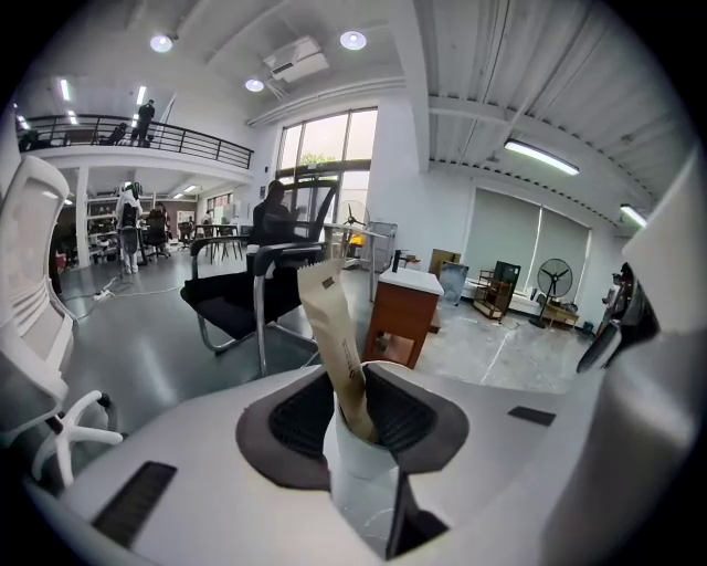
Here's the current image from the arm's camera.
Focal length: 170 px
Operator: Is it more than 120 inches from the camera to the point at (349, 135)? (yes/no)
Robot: yes
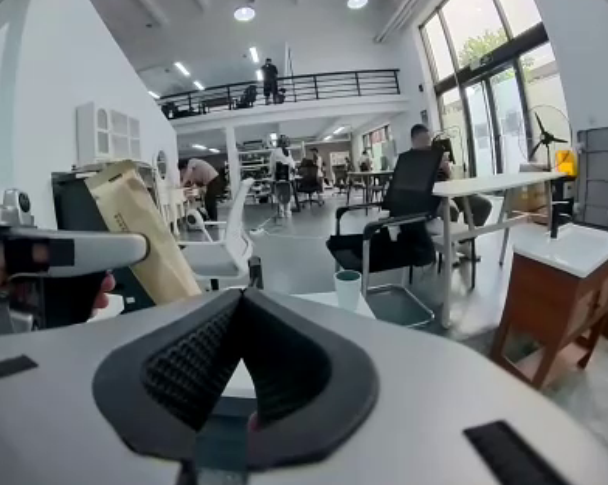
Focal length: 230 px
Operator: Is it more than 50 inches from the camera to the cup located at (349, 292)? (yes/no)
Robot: no
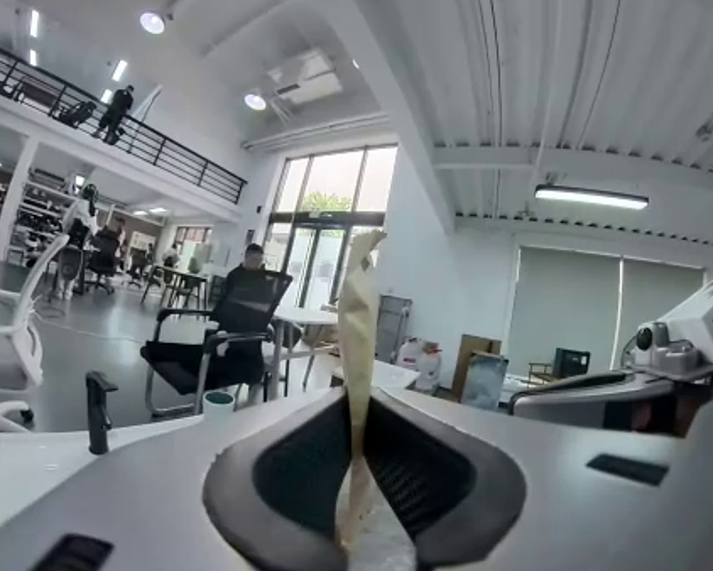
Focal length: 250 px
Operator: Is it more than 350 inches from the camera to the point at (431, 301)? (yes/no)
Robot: no
